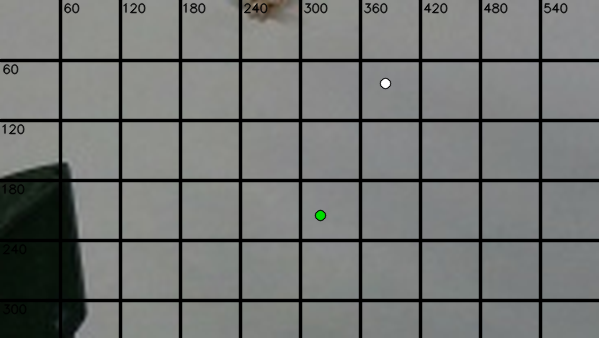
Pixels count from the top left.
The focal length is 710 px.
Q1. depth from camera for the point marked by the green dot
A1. Roughly 15.0 cm.

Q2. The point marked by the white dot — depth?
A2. Roughly 17.1 cm.

